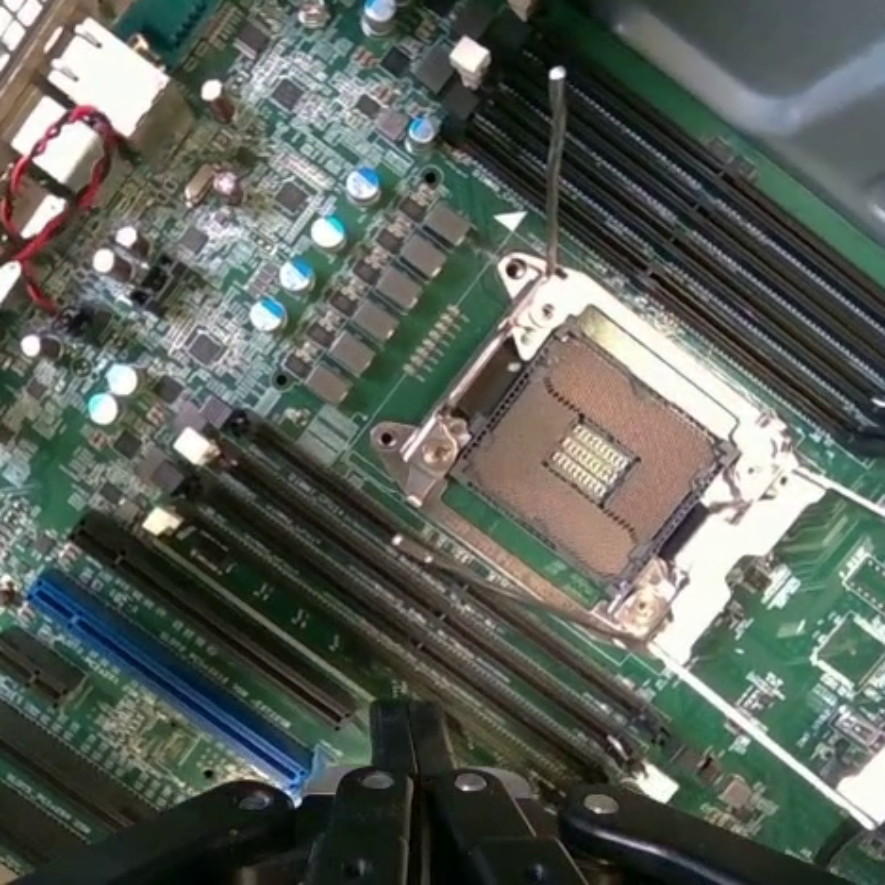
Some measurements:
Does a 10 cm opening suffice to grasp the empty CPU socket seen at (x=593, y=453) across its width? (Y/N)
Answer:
Y
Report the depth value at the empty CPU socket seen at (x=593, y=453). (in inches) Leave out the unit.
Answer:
7.9
